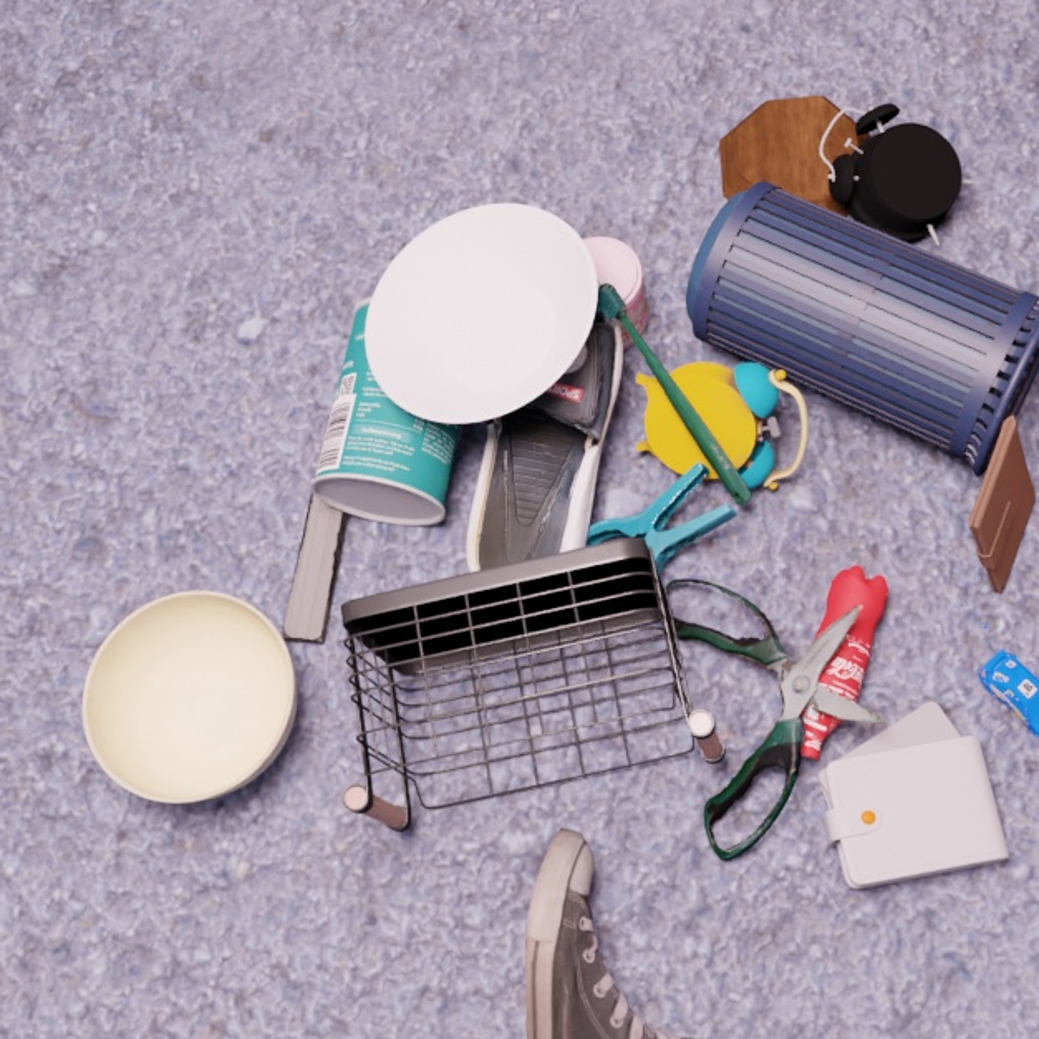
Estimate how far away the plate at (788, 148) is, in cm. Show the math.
Edges: (719, 142), (858, 141)
True size ≈ 11.2 cm
Size in pixels = √((858 − 719)² + (142 − 141)²) = 139 px
Focal length ≈ 1520 px
Depth = focal length × true size / size in pixels = 1520 × 11.2 / 139 = 122.5 cm
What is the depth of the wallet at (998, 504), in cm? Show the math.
Edges: (1014, 416), (998, 593)
True size ≈ 12.5 cm
Size in pixels = √((1014 − 998)² + (593 − 416)²) = 178 px
Depth = focal length × true size / size in pixels = 1520 × 12.5 / 178 = 106.7 cm
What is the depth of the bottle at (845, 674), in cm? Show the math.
Edges: (862, 568), (807, 759)
True size ≈ 14.2 cm
Size in pixels = √((862 − 807)² + (759 − 568)²) = 199 px
Depth = focal length × true size / size in pixels = 1520 × 14.2 / 199 = 108.5 cm
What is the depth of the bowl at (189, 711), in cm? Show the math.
Edges: (82, 697), (297, 697)
True size ≈ 15.4 cm
Size in pixels = 297 − 82 = 215 px
Depth = focal length × true size / size in pixels = 1520 × 15.4 / 215 = 108.9 cm
